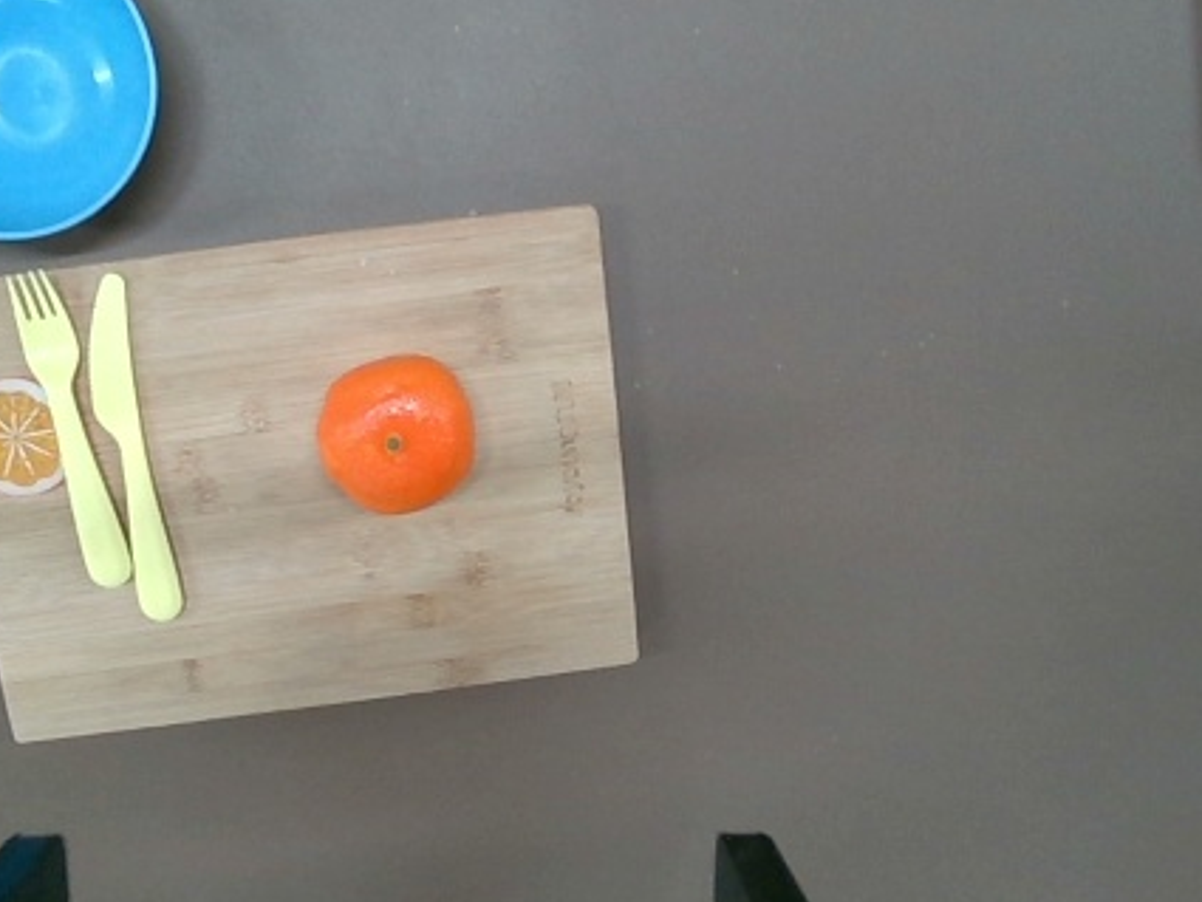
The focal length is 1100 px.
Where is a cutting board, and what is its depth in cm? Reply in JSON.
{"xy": [321, 600], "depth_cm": 55.9}
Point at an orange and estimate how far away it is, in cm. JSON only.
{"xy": [394, 425], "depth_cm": 48.7}
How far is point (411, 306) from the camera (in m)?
0.532
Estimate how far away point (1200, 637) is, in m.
0.603
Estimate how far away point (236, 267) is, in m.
0.525
